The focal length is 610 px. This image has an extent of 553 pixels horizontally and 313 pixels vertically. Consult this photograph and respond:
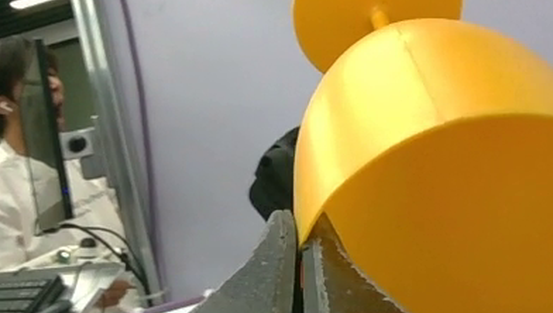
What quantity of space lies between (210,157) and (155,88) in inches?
4.80

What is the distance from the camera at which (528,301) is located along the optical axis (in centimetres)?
15.1

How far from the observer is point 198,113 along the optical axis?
0.824 m

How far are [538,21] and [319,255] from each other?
2.274ft

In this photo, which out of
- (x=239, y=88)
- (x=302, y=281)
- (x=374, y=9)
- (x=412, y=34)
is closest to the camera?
(x=302, y=281)

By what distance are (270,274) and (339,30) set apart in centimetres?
18.4

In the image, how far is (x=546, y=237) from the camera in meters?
0.149

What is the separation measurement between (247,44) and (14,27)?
4442 mm

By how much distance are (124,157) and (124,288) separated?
0.567 ft

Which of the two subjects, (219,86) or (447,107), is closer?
(447,107)

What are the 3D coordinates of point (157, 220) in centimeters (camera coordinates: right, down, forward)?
(-16.2, 8.8, 84.8)

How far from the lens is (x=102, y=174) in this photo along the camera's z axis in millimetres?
833

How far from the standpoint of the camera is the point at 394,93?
5.05 inches

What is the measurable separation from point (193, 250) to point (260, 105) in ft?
0.714

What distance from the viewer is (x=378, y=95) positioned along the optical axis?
0.131 m

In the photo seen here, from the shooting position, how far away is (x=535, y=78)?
0.407 ft

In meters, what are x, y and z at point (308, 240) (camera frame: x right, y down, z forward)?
(0.006, 0.017, 0.121)

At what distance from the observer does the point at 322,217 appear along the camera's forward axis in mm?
128

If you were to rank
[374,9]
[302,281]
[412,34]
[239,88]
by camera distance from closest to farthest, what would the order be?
[302,281] → [412,34] → [374,9] → [239,88]

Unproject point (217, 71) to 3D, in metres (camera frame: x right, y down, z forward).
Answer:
(-0.076, -0.113, 0.813)

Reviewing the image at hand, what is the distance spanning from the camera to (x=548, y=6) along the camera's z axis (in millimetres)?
703

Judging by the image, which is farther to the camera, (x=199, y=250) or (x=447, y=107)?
(x=199, y=250)

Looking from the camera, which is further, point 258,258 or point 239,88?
point 239,88
